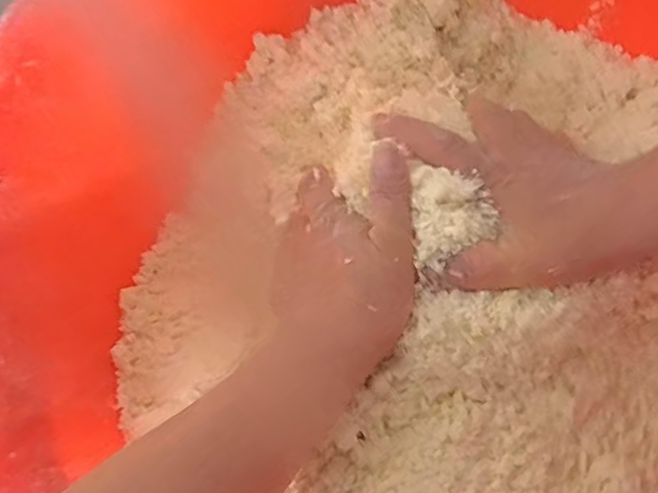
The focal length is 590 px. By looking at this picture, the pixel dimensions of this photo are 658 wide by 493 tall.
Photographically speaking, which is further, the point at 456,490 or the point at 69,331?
the point at 69,331

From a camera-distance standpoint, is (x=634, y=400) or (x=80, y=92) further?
(x=80, y=92)

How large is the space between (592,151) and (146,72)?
296 millimetres

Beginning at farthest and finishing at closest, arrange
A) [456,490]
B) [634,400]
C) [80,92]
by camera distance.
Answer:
[80,92] → [634,400] → [456,490]

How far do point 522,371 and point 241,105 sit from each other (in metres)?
0.292

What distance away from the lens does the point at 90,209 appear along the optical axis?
0.421 metres

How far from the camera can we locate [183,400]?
13.52 inches

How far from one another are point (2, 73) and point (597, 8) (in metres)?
0.362

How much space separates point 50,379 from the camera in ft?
1.163

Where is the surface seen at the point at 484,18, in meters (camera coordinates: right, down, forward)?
(0.116, -0.165, 0.426)

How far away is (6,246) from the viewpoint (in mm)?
360

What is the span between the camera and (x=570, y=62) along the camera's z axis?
0.403m

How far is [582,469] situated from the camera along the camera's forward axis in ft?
0.964

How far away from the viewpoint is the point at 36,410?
1.102 feet

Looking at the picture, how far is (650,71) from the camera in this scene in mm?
366

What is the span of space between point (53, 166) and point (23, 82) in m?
0.051

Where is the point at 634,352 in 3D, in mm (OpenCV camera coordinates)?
(175, 61, 309)

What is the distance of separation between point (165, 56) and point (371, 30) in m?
0.140

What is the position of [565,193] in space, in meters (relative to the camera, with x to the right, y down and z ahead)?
(0.118, -0.026, 0.277)

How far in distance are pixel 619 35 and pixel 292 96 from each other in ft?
0.756

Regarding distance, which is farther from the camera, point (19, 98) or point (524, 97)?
point (524, 97)

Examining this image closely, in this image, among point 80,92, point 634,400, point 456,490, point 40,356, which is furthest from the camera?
point 80,92

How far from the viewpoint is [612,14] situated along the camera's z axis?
38.2cm
